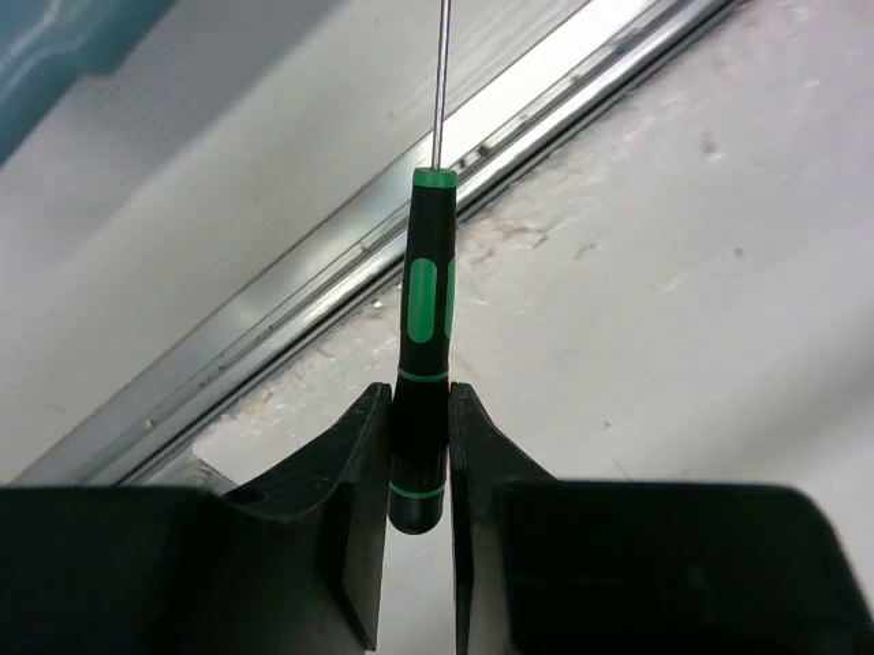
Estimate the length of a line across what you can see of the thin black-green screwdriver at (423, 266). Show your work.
Physical size ≈ 1.2 cm
Endpoints: (404, 266), (453, 268)
Size in the image = √((453 − 404)² + (268 − 266)²) = 49 px
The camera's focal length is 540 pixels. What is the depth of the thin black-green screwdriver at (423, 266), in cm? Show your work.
Depth = focal length × physical size / size in the image = 540 × 1.2 / 49 = 13.2 cm
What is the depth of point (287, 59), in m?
0.20
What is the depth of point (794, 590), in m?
0.03
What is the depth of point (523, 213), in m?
0.24
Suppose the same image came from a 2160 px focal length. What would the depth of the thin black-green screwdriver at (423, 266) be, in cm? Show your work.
Depth = focal length × physical size / size in the image = 2160 × 1.2 / 49 = 52.9 cm
